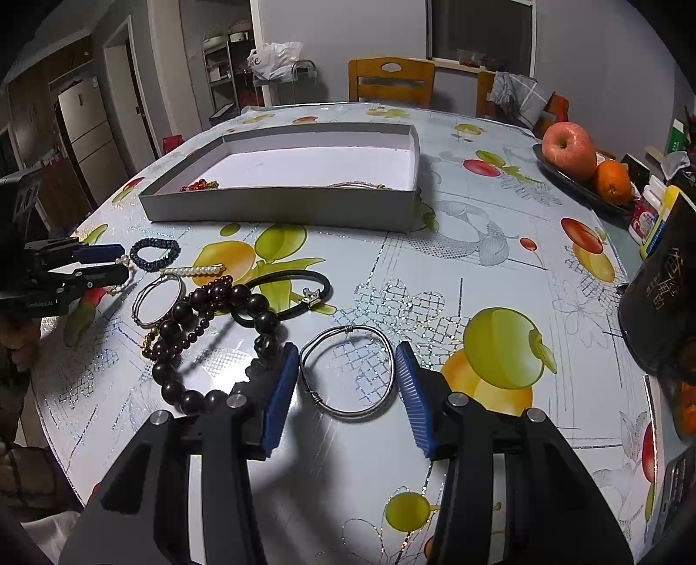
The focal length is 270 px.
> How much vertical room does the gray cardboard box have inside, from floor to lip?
0.035 meters.
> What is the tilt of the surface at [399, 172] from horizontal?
1°.
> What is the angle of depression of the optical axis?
48°.
